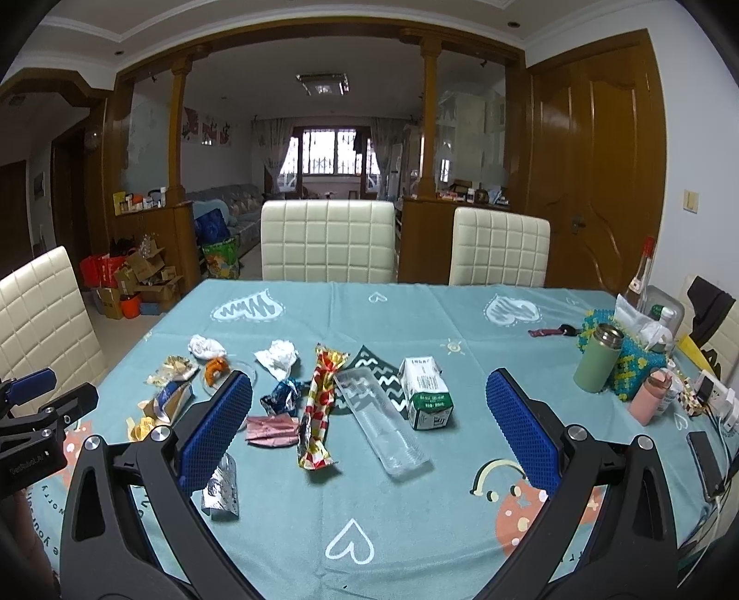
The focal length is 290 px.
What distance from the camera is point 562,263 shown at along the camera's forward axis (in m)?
1.517

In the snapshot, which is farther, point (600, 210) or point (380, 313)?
point (600, 210)

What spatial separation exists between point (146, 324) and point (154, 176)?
1.452 m

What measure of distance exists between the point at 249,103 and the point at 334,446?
210.60 inches

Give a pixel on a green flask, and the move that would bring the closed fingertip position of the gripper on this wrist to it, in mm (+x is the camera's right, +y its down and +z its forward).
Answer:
[598,358], offset (366, 63, 208)

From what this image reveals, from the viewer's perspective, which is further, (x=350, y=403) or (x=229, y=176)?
(x=229, y=176)

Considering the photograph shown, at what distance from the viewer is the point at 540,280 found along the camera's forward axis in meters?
0.909

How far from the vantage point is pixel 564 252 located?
1.498m

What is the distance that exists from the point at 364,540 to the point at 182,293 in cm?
256.1

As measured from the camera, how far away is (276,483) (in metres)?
0.238

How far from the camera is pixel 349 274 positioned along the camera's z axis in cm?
83.7

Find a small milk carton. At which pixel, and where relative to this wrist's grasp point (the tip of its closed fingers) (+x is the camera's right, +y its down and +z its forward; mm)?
(427,392), offset (70, 81, 200)

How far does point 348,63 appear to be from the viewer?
8.611 feet

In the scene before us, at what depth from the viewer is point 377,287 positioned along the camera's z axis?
2.360ft

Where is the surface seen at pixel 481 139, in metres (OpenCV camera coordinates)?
(1.090, -1.511, 2.292)

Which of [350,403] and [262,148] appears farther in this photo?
[262,148]

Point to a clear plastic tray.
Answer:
(379,427)

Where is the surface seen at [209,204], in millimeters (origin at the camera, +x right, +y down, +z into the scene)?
(-1643, -945, 2503)

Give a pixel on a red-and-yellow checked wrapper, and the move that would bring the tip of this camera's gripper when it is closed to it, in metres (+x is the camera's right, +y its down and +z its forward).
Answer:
[318, 405], offset (-0.062, 0.097, 0.197)

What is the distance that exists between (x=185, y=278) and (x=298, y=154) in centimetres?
395.1

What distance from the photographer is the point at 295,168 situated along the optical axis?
5.115 m

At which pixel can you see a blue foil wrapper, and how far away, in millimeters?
(284,394), 326 millimeters

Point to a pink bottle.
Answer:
(651,402)
